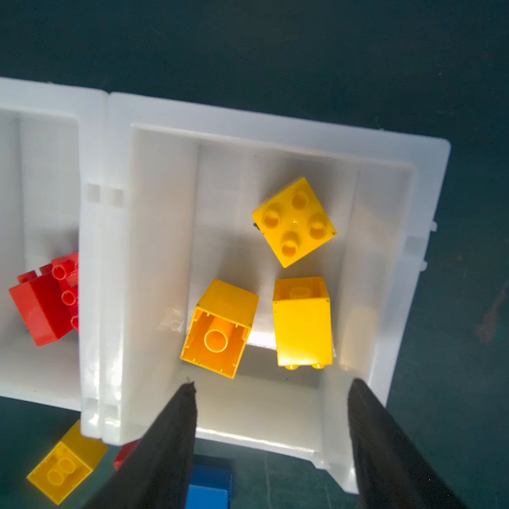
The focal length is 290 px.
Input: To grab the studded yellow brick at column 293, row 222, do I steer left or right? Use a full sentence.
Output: To center on the studded yellow brick at column 293, row 222, the arm must translate right.
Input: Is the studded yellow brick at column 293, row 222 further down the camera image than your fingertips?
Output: No.
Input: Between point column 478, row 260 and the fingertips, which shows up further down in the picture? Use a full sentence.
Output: In the picture, the fingertips appear further down.
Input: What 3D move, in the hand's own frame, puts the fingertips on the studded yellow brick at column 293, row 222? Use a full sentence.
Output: The gripper should go 0.016 m right, 0.029 m up and 0.070 m forward.
